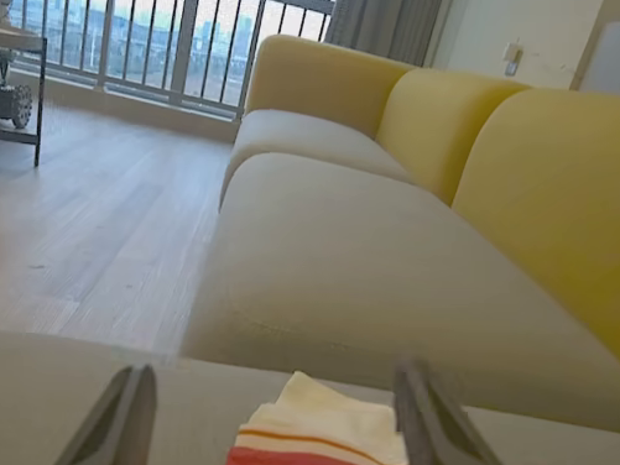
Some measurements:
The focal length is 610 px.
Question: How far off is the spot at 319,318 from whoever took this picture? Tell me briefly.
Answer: Roughly 70 cm from the viewpoint.

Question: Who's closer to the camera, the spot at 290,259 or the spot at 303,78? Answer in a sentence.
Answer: The spot at 290,259 is nearer.

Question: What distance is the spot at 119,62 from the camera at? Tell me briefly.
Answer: 368 cm, roughly.

